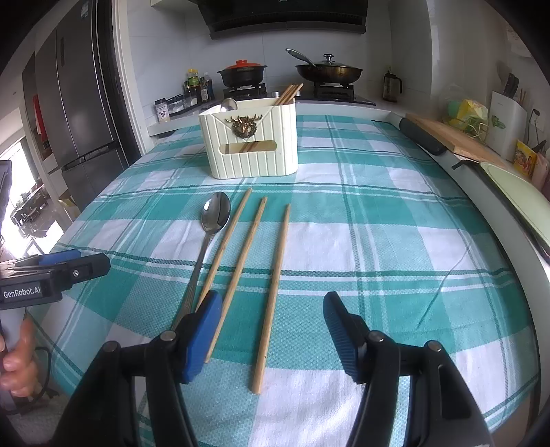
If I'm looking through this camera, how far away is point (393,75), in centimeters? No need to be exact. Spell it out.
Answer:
seventy-six centimetres
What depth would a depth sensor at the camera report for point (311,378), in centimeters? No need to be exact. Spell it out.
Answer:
thirteen centimetres
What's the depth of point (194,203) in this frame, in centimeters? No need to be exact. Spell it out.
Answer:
thirty-two centimetres
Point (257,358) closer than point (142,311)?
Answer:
yes
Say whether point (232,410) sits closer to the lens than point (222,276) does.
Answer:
yes
